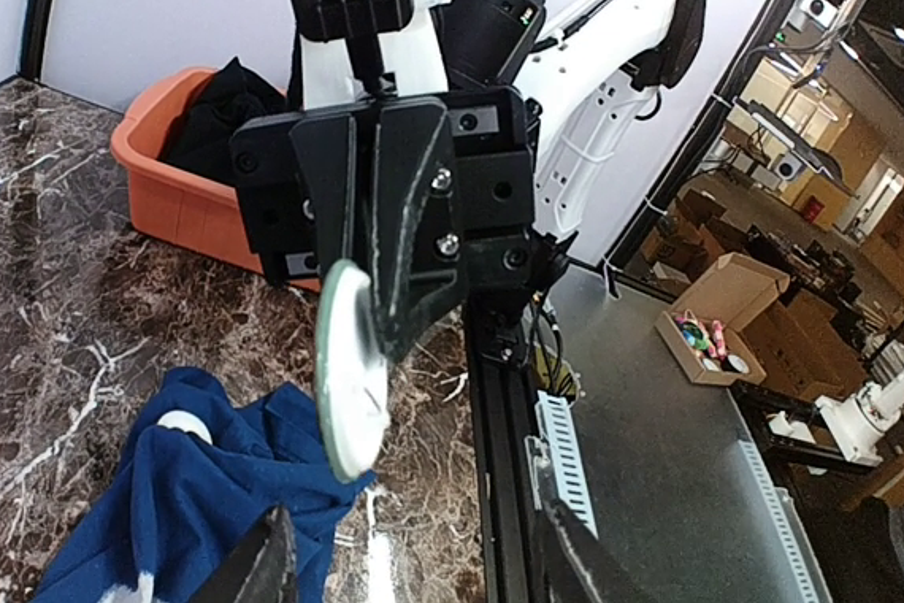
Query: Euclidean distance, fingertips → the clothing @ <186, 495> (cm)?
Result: 24 cm
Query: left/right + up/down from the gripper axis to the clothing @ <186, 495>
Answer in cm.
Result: left 13 cm, then down 16 cm
